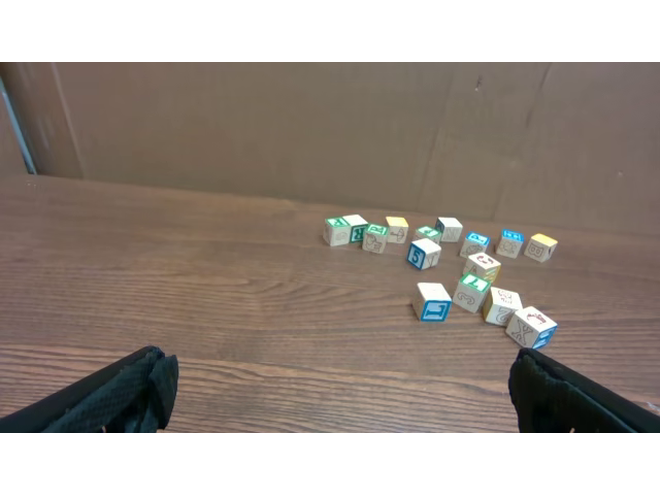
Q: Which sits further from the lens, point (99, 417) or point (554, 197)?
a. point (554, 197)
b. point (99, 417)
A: a
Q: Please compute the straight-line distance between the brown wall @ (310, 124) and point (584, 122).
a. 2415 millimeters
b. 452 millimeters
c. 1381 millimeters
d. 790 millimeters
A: b
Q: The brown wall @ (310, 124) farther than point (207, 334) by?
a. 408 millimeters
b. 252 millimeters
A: b
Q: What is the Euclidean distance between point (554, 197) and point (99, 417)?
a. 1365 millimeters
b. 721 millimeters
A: b
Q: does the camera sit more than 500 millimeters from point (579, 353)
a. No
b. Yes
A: a
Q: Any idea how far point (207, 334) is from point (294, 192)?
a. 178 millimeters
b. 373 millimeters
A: b
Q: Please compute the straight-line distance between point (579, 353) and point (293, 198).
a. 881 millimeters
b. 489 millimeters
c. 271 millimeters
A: b
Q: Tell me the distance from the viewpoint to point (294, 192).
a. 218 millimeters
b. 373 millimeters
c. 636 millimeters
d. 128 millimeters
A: c
